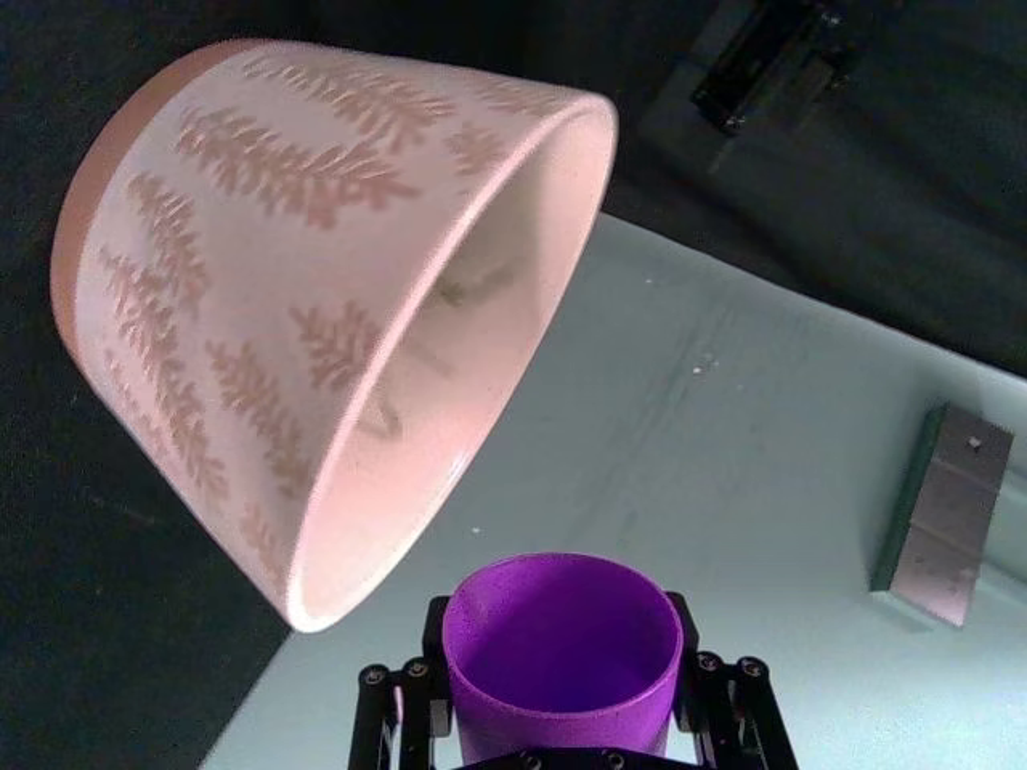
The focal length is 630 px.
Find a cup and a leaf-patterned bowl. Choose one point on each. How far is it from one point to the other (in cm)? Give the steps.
Cup: pixel (562, 642), depth ≈ 16.4 cm
Leaf-patterned bowl: pixel (318, 244), depth ≈ 9.9 cm
Gap across the image ≈ 9.9 cm
Depth gap = 16.4 − 9.9 = 6.5 cm
Straight-line distance = √(gap across the image² + depth gap²) = √(9.9² + 6.5²) = 11.8 cm
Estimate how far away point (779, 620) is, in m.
0.715
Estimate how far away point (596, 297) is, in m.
0.857
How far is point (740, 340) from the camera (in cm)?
84.3
